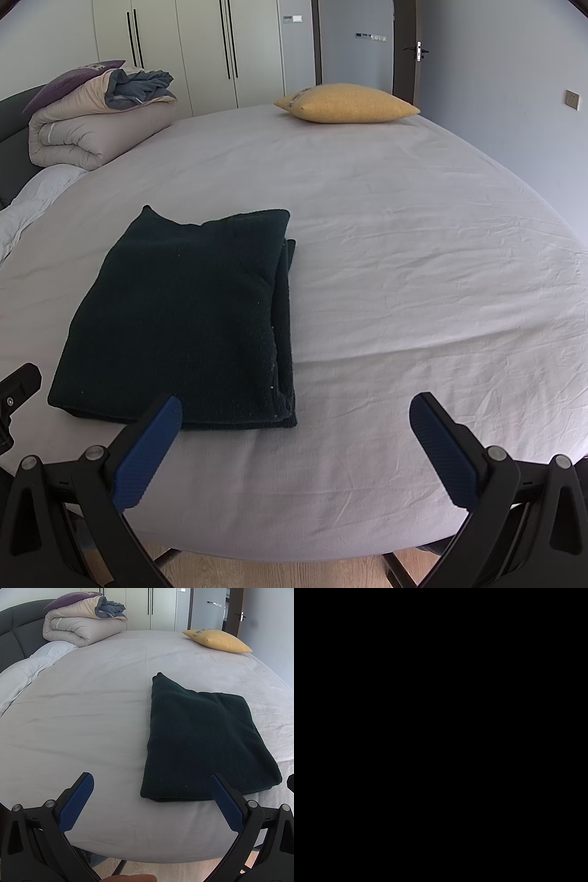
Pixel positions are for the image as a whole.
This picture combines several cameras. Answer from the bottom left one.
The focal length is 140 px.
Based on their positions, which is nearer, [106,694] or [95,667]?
[106,694]

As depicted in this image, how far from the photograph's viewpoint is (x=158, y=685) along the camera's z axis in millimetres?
298

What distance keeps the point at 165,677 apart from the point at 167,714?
14.6 cm

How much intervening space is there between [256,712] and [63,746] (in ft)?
1.658

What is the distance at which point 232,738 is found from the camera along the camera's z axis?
195mm

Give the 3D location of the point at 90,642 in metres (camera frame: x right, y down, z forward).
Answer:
(-0.448, -0.719, 0.850)

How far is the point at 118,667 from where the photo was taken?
0.495 metres

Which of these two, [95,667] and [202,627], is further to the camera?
[202,627]

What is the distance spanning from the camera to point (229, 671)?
1.604 ft

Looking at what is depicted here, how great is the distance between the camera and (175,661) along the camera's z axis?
52.5cm

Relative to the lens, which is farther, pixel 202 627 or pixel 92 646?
pixel 202 627

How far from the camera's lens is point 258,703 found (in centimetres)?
34.2

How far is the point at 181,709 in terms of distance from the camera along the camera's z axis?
23.2cm

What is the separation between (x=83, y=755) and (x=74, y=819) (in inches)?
7.62

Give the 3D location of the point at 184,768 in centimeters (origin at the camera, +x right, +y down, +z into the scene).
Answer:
(4.8, 4.2, 17.1)

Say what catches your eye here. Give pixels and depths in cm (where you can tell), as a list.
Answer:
- white pillow (13, 687)
- dark green knitted garment (200, 742): 19.3 cm
- dark headboard (4, 631)
- light grey bed sheet (87, 714): 32.4 cm
- purple pillow (70, 601)
- yellow cushion (219, 640): 63.1 cm

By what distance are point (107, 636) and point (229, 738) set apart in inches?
51.60

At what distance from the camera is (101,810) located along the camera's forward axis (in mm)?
185
